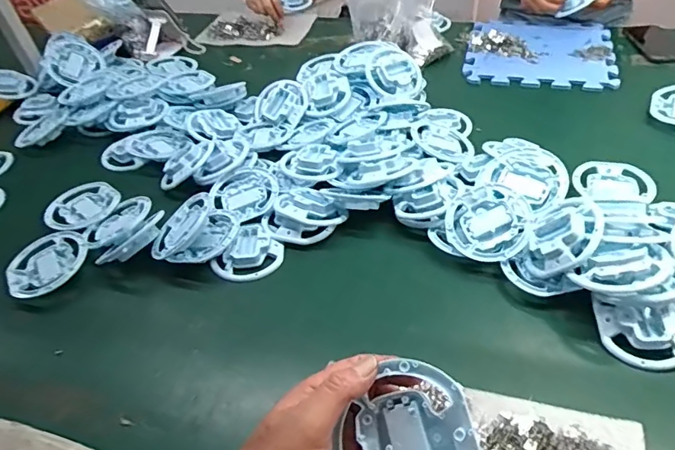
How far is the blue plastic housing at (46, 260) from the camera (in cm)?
65.4
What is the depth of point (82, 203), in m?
0.736
